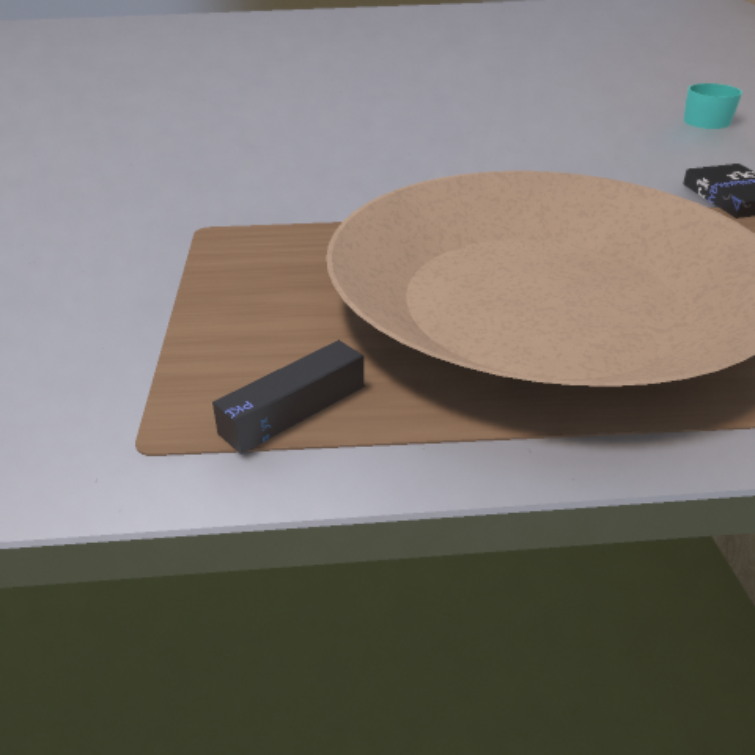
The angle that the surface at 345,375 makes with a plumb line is 1°.
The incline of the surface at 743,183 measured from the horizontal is 0°.
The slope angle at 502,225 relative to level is 35°.
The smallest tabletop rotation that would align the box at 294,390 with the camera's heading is 47°.
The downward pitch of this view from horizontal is 36°.
